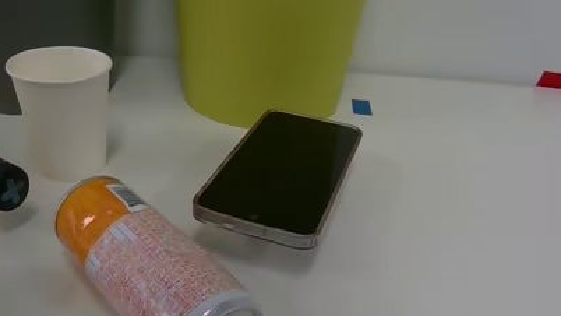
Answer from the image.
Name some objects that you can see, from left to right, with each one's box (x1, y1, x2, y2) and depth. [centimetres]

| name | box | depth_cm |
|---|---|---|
| white paper cup | [6, 46, 113, 182] | 36.1 |
| black smartphone | [194, 110, 363, 249] | 35.3 |

